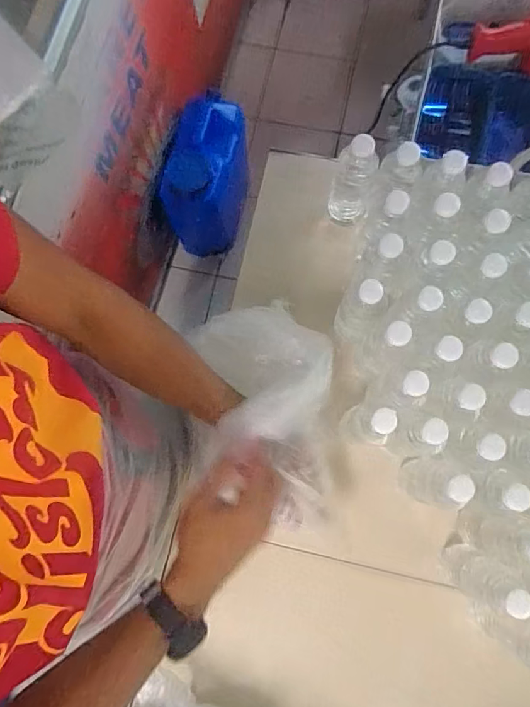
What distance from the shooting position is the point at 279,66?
5.939 ft

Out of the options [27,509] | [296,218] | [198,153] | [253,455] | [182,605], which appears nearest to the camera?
[27,509]

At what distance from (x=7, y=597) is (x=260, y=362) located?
0.347 meters

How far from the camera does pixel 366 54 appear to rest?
68.90 inches

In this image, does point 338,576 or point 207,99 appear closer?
point 338,576

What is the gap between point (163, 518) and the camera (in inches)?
22.31

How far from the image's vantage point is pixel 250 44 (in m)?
1.798

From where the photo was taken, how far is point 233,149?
1.254 m

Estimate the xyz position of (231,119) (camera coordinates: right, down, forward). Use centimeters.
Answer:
(-8.8, -62.3, 124.5)

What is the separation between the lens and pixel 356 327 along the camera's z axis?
667 millimetres

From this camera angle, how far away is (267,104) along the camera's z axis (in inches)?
69.66

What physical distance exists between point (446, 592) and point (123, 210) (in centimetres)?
96.2

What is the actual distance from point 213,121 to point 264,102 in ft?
2.116

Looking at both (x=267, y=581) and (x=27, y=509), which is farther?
(x=267, y=581)

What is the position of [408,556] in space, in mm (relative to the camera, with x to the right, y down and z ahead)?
(198, 280, 647)

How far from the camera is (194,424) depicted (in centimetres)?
64.8

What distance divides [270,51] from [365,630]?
6.356ft

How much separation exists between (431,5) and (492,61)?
3.591ft

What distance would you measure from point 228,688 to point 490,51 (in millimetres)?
1156

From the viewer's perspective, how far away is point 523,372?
1.827ft

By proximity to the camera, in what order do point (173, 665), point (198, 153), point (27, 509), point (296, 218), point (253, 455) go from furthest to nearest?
point (198, 153) > point (296, 218) > point (173, 665) > point (253, 455) > point (27, 509)

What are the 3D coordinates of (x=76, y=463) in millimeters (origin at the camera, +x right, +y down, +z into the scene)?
(-139, 81, 345)

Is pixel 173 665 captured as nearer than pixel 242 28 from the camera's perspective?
Yes
